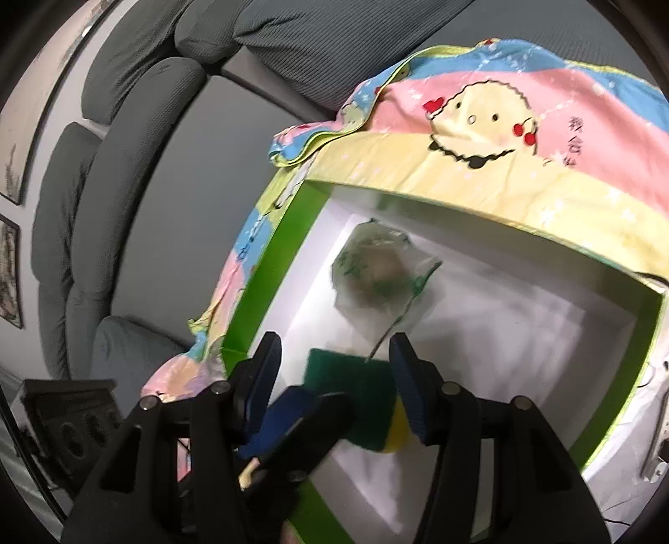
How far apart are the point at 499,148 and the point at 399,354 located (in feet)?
0.65

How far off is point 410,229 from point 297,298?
14.3 centimetres

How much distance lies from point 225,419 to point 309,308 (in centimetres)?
20.7

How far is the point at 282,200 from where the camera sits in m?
0.48

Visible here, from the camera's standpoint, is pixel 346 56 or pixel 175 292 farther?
pixel 175 292

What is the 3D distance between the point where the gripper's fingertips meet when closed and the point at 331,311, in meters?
0.12

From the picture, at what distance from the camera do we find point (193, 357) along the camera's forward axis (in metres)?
0.58

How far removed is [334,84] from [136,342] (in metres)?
0.77

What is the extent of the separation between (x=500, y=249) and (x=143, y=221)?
723 mm

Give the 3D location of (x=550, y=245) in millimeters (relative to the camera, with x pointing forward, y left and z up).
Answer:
(69, -78, 10)

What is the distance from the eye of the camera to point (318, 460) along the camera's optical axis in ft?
0.25

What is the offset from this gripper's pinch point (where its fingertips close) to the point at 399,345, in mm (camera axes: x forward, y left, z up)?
(-24, -26, 5)

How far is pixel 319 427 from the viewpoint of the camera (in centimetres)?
8.4

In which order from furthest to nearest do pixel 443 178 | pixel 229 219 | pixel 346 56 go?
pixel 229 219 → pixel 346 56 → pixel 443 178

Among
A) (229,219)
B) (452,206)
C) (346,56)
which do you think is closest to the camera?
(452,206)

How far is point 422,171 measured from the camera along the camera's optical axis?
0.753 feet

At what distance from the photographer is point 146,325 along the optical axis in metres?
0.62

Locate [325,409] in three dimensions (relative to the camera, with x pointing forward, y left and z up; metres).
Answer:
(0.088, 0.004, -0.052)

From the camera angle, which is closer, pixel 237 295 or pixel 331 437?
pixel 331 437

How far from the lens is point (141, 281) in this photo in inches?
22.51

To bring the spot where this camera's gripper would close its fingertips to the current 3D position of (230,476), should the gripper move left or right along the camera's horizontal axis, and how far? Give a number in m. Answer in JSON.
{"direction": "left", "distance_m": 0.025}

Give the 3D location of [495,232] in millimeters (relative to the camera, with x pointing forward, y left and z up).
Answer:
(96, -69, 17)

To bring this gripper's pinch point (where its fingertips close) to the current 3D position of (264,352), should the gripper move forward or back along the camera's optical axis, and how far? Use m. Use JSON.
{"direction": "back", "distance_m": 0.032}

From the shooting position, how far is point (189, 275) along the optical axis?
23.89 inches

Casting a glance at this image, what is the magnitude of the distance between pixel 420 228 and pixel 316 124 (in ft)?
1.52

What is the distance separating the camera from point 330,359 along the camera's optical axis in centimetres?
18.8

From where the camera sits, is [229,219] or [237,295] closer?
[237,295]
